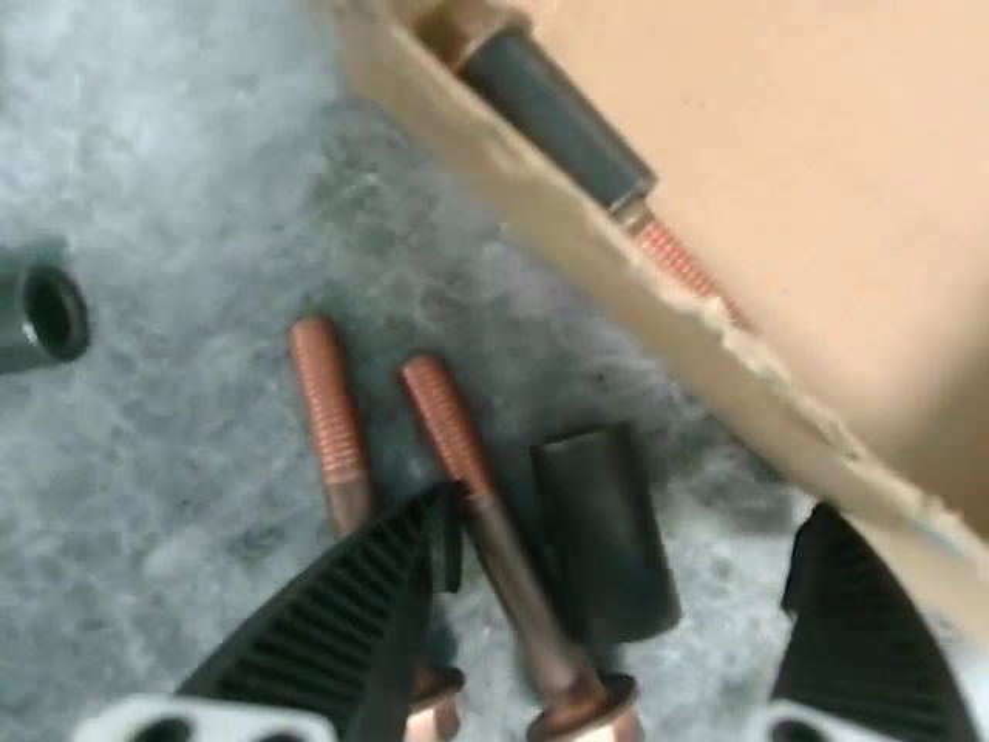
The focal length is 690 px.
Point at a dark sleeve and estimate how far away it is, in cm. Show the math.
Location: (603, 535)
Edges: (577, 429), (627, 641)
Apparent size = sqrt((627 - 577)^2 + (641 - 429)^2) = 218 px
Actual size: about 3.6 cm
Depth = focal length * actual size / apparent size = 690 * 3.6 / 218 = 11.4 cm
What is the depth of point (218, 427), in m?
0.131
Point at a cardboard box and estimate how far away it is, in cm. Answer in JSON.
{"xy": [818, 141], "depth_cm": 13.6}
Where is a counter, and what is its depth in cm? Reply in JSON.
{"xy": [139, 141], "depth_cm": 13.5}
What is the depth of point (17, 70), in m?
0.135
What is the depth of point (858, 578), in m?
0.097
